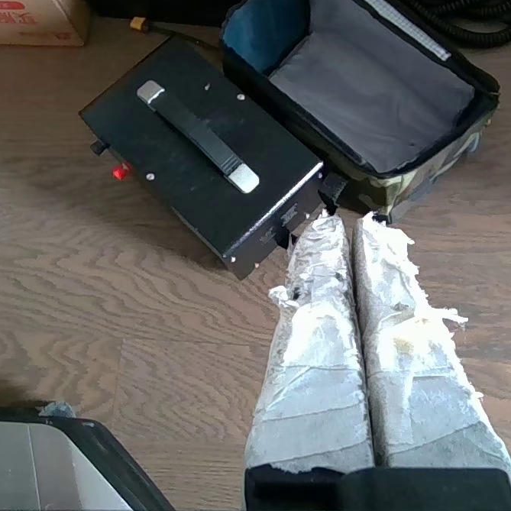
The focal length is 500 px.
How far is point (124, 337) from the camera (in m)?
0.686
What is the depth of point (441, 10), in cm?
78.0
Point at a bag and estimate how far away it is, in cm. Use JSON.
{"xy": [373, 90], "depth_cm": 77.0}
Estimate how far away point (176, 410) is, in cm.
66.1
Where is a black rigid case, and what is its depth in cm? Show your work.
Position in the image: (244, 221)
Endpoints: (127, 74), (291, 230)
Span in pixels = sqrt((291 - 127)^2 + (230 - 74)^2) = 226 px
Actual span: about 28.6 cm
Depth = focal length * actual span / span in pixels = 500 * 28.6 / 226 = 63.3 cm
